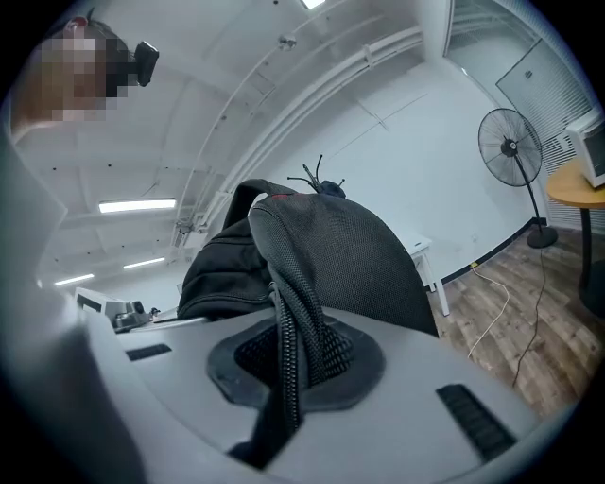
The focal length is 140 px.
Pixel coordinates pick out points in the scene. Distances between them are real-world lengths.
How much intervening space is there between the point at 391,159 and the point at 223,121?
8.519ft

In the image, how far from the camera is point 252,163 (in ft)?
6.22

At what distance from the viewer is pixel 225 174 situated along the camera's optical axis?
272.9 centimetres

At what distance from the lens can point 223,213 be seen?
310.3cm

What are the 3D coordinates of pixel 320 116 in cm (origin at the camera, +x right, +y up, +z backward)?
(25.9, 177.4, -170.2)

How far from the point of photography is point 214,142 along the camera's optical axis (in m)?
2.02

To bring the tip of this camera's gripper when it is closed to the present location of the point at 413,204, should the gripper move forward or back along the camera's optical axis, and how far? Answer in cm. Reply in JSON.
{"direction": "forward", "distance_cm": 124.3}

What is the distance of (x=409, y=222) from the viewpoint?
140.0cm

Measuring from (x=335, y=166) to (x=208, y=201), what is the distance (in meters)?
3.04

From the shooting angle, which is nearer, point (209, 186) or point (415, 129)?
point (415, 129)

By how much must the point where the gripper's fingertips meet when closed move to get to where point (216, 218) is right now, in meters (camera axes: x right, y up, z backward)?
(-2.229, 0.551, -3.205)

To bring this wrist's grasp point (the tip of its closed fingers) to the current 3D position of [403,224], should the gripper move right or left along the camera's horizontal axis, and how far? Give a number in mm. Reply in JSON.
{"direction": "right", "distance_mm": 1155}

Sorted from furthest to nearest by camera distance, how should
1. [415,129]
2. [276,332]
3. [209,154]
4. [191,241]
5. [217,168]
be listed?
1. [191,241]
2. [217,168]
3. [209,154]
4. [415,129]
5. [276,332]

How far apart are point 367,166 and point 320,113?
3.595 ft

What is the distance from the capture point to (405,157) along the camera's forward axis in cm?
130.3

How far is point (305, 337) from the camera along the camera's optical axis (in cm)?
7.8

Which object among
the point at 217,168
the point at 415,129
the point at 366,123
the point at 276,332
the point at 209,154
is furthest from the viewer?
the point at 217,168

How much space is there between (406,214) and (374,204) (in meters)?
0.39

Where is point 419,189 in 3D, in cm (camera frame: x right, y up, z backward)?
(129.6, 54.5, -128.9)

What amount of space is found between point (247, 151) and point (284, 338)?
7.216 feet

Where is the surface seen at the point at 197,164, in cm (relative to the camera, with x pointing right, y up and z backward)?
(-203.4, 140.7, -218.6)

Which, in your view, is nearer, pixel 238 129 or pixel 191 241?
pixel 238 129

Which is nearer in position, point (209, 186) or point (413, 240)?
point (413, 240)

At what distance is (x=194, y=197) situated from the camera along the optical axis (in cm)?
278.4

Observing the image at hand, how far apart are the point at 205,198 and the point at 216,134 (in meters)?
1.57

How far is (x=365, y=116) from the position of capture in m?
1.42

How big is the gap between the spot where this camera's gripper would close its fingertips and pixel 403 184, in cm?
183.1
